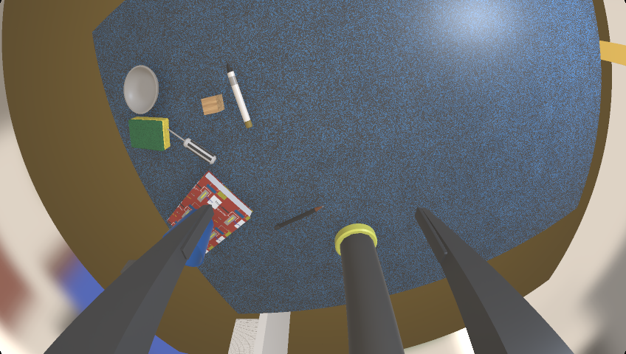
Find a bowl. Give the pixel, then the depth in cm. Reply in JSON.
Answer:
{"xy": [141, 89], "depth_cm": 30.9}

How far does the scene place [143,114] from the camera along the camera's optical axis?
0.335m

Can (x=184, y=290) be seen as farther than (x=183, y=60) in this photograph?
Yes

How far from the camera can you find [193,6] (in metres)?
0.254

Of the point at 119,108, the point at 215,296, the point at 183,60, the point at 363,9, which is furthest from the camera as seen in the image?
the point at 215,296

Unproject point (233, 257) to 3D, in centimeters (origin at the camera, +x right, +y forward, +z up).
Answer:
(-19.2, 49.3, -19.4)

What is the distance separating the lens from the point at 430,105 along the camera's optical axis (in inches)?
13.10

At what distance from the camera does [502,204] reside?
16.89 inches

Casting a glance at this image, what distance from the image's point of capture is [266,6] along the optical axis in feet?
0.868

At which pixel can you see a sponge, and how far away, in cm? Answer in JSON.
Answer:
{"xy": [149, 133], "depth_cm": 32.5}

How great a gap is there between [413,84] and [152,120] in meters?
0.455

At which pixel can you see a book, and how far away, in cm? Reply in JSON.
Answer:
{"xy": [222, 205], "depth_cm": 39.7}

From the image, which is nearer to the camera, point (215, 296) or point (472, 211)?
point (472, 211)

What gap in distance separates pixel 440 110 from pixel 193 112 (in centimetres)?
43.1

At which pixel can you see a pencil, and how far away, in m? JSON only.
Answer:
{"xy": [297, 217], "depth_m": 0.424}

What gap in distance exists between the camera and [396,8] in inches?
10.31

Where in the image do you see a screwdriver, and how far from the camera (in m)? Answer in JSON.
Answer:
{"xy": [197, 150], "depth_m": 0.352}

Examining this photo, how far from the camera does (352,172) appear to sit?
39.0 cm

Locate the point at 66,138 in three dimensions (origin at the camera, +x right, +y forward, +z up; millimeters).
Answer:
(-2519, 1241, 397)

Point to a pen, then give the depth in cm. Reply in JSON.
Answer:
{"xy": [238, 96], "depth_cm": 32.0}

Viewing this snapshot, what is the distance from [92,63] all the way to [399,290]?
7.891ft

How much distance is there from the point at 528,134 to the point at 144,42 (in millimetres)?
834

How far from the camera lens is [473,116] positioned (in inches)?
13.22
